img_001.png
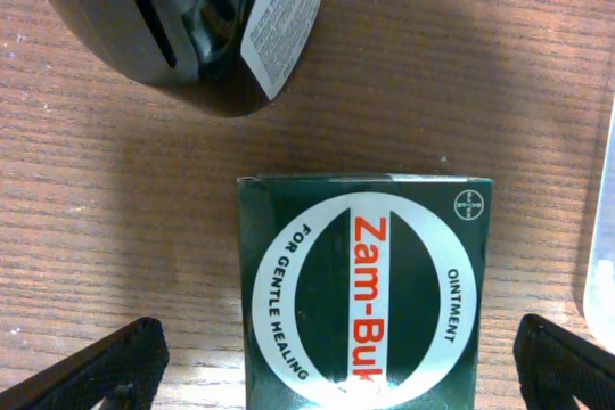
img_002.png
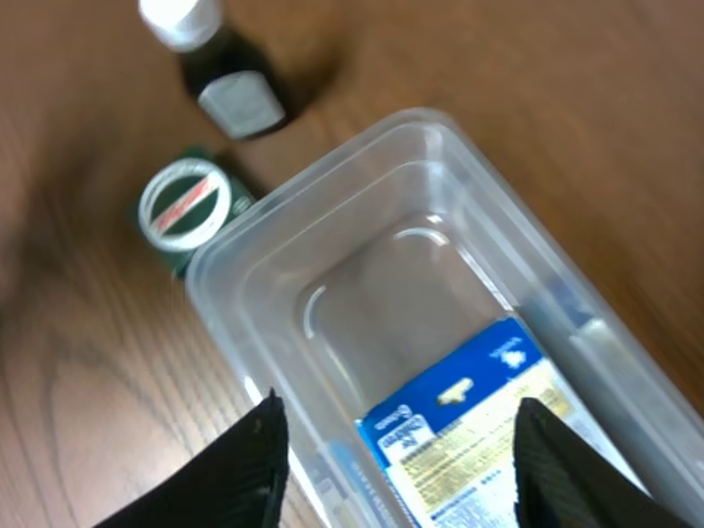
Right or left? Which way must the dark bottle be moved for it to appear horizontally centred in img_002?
right
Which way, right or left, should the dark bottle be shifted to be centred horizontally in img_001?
right
